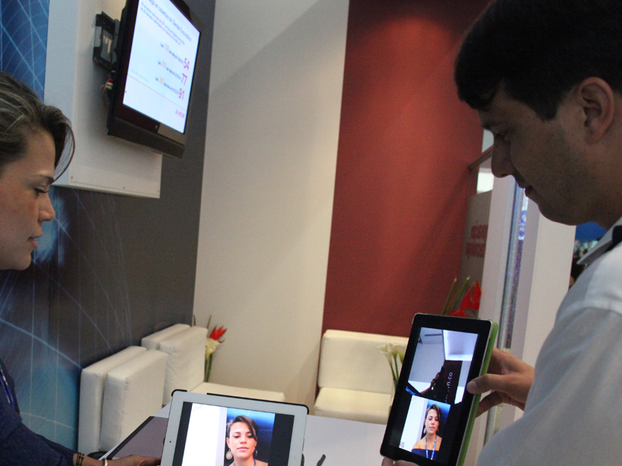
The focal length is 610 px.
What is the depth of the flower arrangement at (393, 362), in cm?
382.2
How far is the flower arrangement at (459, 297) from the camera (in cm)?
359.2
